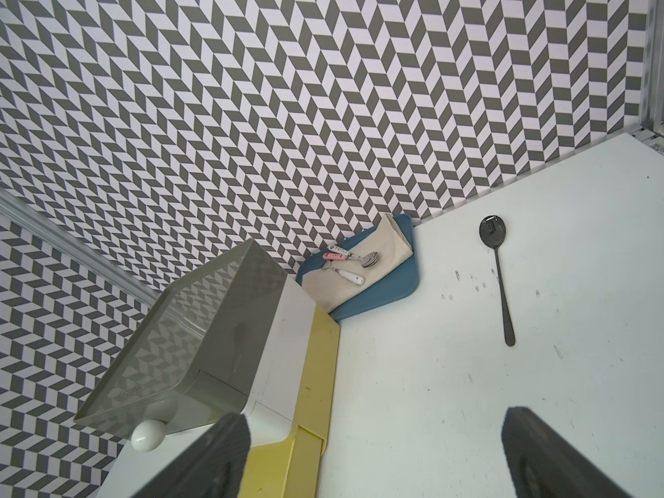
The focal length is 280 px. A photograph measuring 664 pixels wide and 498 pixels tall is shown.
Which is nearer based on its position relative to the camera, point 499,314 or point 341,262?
point 499,314

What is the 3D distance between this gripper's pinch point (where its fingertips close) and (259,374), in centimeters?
27.6

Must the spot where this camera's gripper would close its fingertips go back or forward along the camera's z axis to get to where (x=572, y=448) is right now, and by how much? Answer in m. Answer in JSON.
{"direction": "back", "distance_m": 0.027}

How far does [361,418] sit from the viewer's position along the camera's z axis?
358 mm

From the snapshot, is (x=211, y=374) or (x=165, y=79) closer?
(x=211, y=374)

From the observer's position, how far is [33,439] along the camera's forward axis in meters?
0.617

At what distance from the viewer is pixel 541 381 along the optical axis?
0.270 meters

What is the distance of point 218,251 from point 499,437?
0.662 m

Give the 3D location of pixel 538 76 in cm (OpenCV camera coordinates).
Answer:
(32.3, -25.1, 41.5)

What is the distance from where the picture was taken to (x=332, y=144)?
1.725ft

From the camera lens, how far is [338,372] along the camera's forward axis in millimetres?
432

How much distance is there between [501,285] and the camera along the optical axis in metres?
0.364

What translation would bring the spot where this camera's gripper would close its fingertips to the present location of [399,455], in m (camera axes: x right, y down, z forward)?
(0.064, 0.166, 0.212)

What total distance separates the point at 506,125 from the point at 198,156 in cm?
56.8

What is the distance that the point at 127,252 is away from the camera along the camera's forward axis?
2.491 ft

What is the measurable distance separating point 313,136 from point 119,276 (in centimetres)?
67.5

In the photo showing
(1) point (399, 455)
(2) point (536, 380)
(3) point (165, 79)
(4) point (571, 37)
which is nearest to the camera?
(2) point (536, 380)

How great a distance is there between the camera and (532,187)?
1.466 feet

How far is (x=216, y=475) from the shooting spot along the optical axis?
0.251 ft

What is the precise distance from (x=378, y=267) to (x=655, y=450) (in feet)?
1.258

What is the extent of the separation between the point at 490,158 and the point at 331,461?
0.527 meters

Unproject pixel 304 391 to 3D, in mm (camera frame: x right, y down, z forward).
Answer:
(-35, 184, 380)

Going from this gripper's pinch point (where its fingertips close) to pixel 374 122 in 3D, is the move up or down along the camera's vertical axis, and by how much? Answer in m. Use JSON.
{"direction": "up", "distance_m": 0.261}

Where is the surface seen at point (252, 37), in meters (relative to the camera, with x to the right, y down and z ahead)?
(-0.117, -0.298, 0.447)

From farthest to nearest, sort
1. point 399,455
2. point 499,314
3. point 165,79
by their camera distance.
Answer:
point 165,79
point 499,314
point 399,455

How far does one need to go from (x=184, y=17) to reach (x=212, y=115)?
0.126m

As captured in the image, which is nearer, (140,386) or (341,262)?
(140,386)
